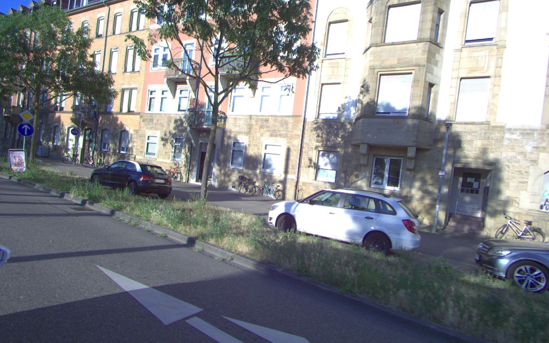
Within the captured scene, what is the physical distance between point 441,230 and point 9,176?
18745 millimetres

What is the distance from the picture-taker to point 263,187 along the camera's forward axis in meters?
17.8

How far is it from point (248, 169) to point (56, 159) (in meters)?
24.2

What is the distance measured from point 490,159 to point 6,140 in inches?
1943

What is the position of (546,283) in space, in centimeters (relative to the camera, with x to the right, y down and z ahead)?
(519, 194, 542)

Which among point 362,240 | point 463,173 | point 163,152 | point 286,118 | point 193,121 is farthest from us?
point 163,152

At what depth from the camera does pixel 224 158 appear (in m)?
19.8

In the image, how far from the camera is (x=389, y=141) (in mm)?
13855

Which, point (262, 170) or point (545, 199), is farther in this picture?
point (262, 170)

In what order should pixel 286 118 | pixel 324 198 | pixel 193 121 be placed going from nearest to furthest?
pixel 324 198 < pixel 286 118 < pixel 193 121

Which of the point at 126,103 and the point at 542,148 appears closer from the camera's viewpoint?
the point at 542,148

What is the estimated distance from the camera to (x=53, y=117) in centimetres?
3075

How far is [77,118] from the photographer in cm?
2680

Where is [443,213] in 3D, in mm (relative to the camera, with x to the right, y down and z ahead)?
(8077, 1586, 13582)

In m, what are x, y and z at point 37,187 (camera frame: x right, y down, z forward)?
(-8.88, 0.31, 10.49)

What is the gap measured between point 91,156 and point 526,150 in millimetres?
32154

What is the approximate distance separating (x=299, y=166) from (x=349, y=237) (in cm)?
1019

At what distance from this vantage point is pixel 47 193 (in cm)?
985

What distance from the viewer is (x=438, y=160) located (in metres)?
13.8

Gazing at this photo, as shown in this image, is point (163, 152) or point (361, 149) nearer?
point (361, 149)

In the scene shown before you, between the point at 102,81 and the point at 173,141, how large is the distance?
7571 millimetres

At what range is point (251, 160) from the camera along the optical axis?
1870cm

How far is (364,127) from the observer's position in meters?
14.4
